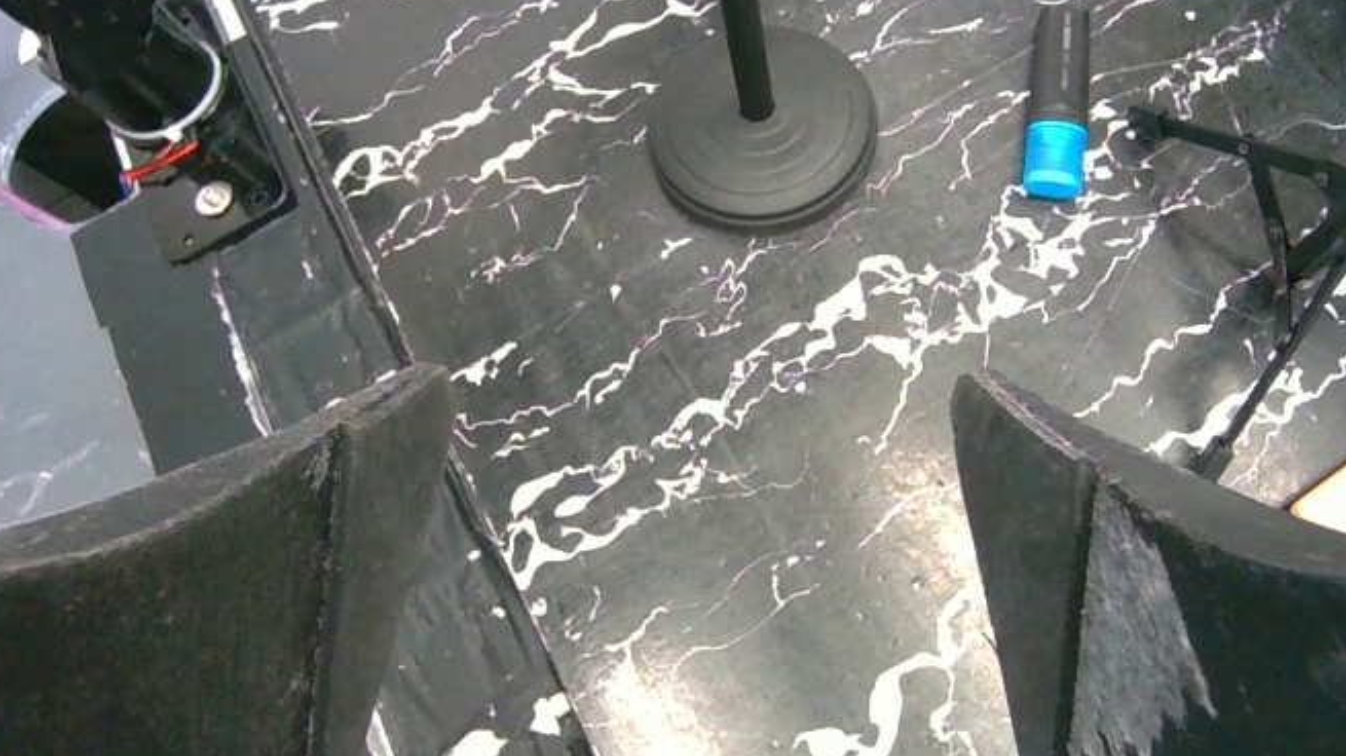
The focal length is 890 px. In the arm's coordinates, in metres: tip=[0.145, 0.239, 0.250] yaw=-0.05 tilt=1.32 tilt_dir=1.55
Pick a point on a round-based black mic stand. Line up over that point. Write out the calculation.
Round-based black mic stand: at (765, 105)
Going straight down, the gripper lands at: (795, 571)
Gap right in the picture ≈ -0.003 m
Gap up in the picture ≈ 0.199 m
Picture right, in the arm's axes = (cos(yaw), sin(yaw)) = (cos(-0.05), sin(-0.05)) = (0.999, -0.050)
Picture up, in the arm's axes = (-sin(yaw), cos(yaw)) = (0.050, 0.999)
Move = gap right × picture right + gap up × picture up = -0.003 × (0.999, -0.050) + 0.199 × (0.050, 0.999) = (0.007, 0.199) m
Goal = tip + move = (0.145, 0.239) + (0.007, 0.199) = (0.152, 0.438) m
Length of the move = √(0.007² + 0.199²) = 0.199 m
Lined up already (within 0.02 m)? 0.199 ≥ 0.02, so no
